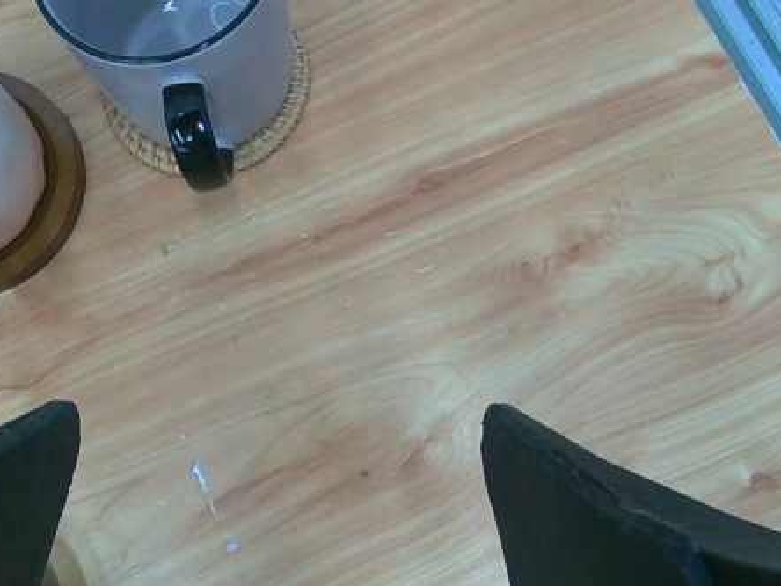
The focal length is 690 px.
Estimate the left/right move needed to align the gripper with the dark coaster near (39, 241). (Unit: cm) left: 11.6 cm
From the tips of the fingers, how far forward along the approach axis is the dark coaster near (39, 241) (cm)? ~15.2 cm
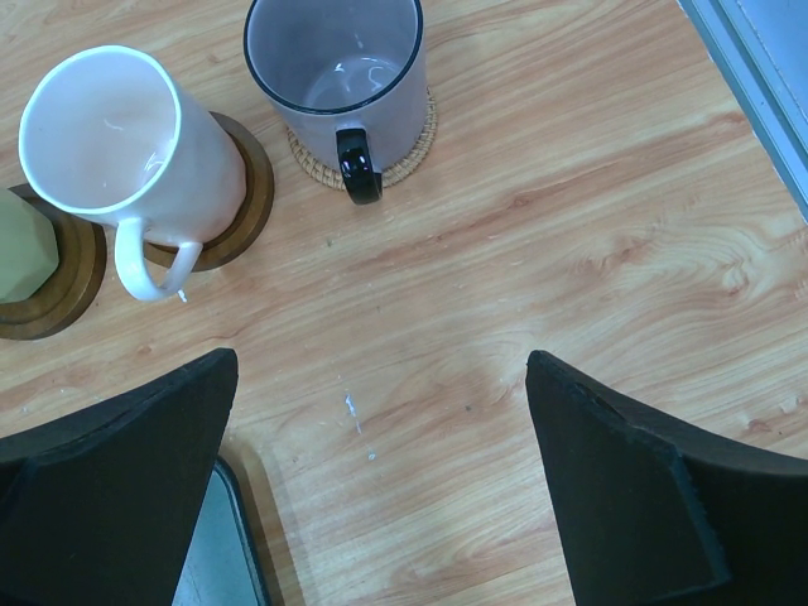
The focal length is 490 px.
Estimate the left/right move needed to align the gripper with the dark coaster near (222, 249). (Unit: cm) left: 10.8 cm
From the tips of the fingers, how far forward along the approach axis is the dark coaster near (222, 249) (cm)? ~14.7 cm
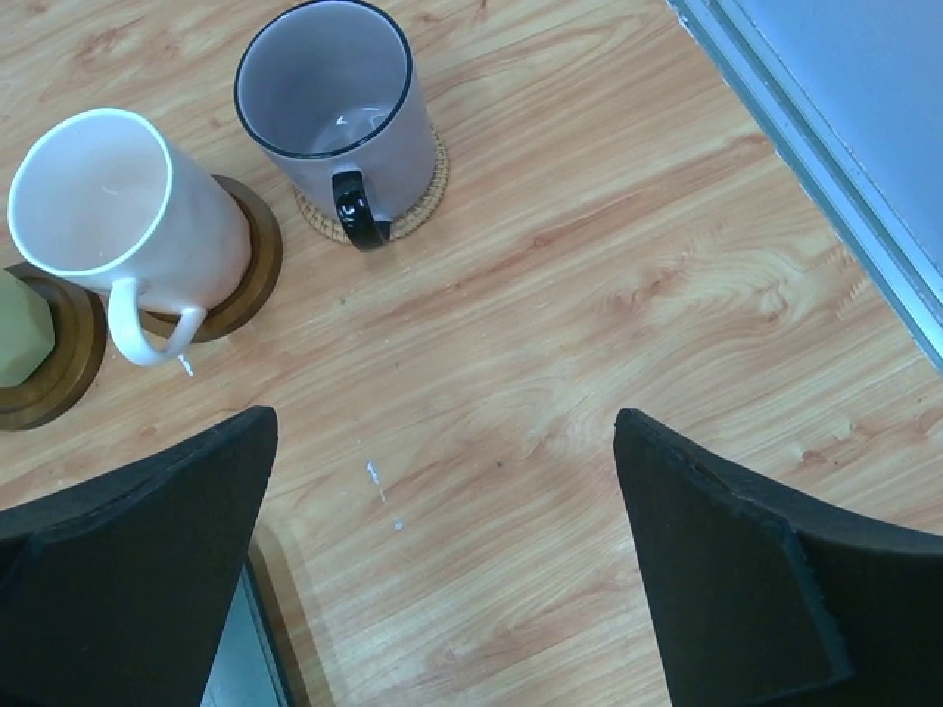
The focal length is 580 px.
Estimate the left/right move needed to align the gripper with the dark coaster near (64, 376). (Unit: cm) left: 24.3 cm
From the tips of the fingers, how far forward along the approach axis is the dark coaster near (64, 376) (cm)? ~13.3 cm
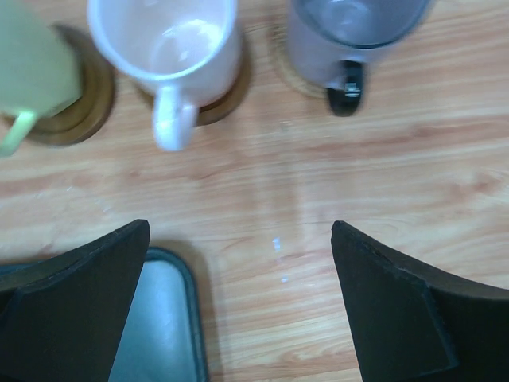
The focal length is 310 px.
Estimate the left/right move needed to align the gripper with the dark coaster near (215, 111). (Unit: cm) left: 2.6 cm
From the tips of the fingers, how far forward along the approach axis is the dark coaster near (215, 111) (cm)? ~14.5 cm
